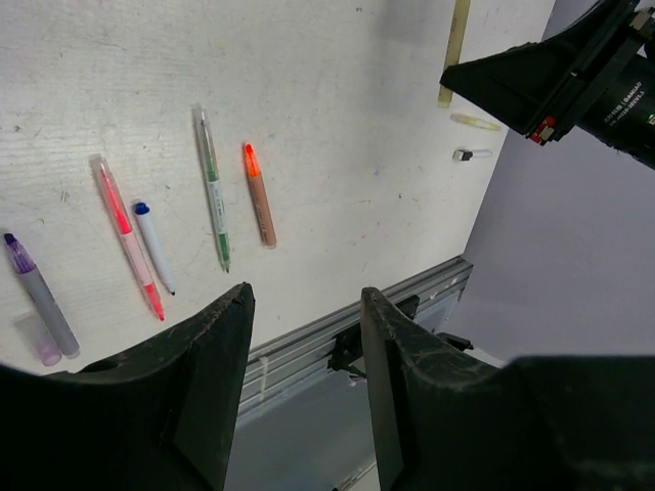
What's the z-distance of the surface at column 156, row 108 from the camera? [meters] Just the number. 0.258
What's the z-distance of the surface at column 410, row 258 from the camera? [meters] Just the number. 0.624
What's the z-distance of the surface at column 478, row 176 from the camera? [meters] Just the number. 0.660
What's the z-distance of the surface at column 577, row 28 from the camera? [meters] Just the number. 0.264
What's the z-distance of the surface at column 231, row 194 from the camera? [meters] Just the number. 0.332
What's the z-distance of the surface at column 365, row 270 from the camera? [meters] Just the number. 0.541
